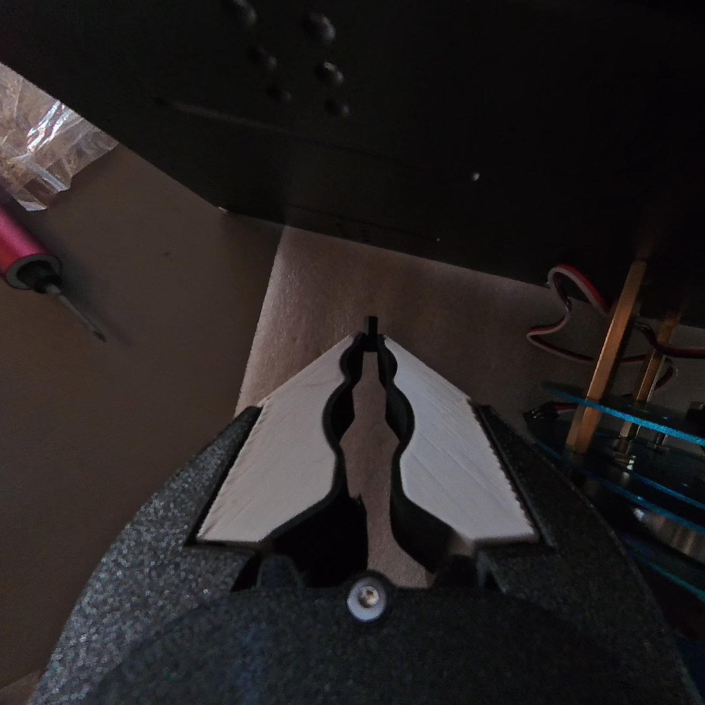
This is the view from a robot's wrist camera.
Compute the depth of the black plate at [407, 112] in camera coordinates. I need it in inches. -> 2.3 in
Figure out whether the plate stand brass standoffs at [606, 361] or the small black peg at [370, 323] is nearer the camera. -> the plate stand brass standoffs
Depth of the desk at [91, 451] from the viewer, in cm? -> 15.6 cm
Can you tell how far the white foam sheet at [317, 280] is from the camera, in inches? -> 6.5 in
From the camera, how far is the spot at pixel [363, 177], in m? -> 0.087 m
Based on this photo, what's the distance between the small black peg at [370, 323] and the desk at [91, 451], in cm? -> 13.2 cm
